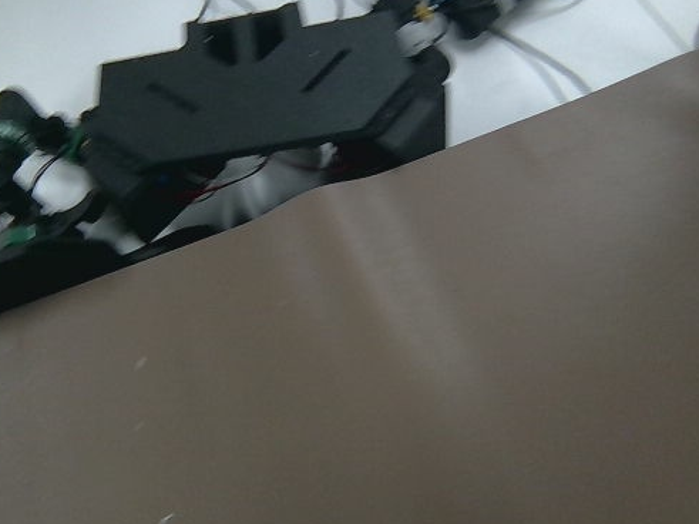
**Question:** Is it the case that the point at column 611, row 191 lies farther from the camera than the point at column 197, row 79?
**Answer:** no

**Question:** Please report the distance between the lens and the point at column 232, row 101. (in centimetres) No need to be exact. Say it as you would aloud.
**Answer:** forty-nine centimetres

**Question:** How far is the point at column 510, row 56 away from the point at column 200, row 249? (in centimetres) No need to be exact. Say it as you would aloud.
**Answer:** thirty-five centimetres

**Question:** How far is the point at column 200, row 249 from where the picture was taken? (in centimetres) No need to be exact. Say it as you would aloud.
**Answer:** forty-eight centimetres

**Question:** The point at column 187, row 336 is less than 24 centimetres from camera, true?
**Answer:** no

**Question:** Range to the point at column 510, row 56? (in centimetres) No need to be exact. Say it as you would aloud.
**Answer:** sixty-two centimetres

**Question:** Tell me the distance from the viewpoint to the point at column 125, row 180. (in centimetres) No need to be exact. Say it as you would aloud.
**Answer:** forty-eight centimetres

